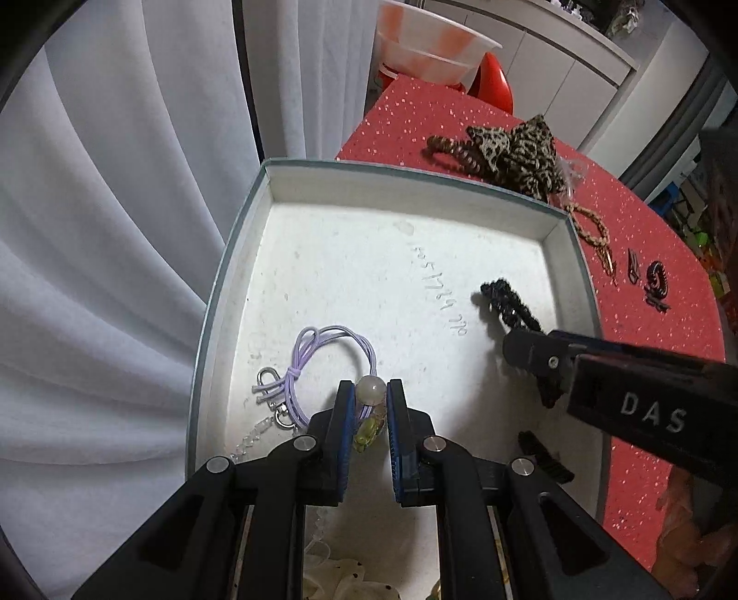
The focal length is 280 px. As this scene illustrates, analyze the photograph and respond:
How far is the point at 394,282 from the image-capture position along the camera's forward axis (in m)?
0.159

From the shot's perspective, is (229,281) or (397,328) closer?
(229,281)

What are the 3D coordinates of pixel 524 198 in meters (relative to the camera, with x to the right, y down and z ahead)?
(0.102, -0.077, 0.160)

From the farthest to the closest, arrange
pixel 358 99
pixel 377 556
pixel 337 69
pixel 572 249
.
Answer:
1. pixel 358 99
2. pixel 337 69
3. pixel 572 249
4. pixel 377 556

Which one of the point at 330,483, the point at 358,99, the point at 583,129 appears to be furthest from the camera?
the point at 583,129

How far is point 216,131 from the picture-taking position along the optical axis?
23.7 cm

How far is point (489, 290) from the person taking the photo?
15.6cm

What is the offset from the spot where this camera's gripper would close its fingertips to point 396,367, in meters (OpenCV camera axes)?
(0.012, -0.008, 0.012)

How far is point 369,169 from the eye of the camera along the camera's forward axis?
0.153 m

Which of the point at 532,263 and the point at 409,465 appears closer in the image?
the point at 409,465

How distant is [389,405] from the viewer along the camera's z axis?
0.326 ft

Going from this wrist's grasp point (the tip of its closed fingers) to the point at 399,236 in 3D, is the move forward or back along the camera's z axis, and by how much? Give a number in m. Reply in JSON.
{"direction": "forward", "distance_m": 0.041}

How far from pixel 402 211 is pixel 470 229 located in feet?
0.157

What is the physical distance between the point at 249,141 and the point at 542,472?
413 millimetres

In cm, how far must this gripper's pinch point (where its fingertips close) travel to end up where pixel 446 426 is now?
4.4

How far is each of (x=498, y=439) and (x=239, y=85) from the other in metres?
0.400

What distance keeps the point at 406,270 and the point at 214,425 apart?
0.131 meters

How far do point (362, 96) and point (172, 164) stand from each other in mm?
800

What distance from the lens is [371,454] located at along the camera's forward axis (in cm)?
12.4

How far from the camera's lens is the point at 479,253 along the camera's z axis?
175 mm

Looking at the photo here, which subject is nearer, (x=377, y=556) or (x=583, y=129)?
(x=377, y=556)

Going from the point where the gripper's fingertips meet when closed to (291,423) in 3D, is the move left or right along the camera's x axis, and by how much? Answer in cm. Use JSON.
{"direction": "left", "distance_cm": 3.8}

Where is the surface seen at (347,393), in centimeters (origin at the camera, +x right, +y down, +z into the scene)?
(-0.9, 3.0, 10.5)

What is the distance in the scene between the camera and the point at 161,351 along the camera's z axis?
0.970 ft

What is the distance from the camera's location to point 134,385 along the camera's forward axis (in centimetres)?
23.0

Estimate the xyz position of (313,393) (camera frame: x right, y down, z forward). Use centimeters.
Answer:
(-2.9, 3.9, 13.3)

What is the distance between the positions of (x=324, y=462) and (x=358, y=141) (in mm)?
235
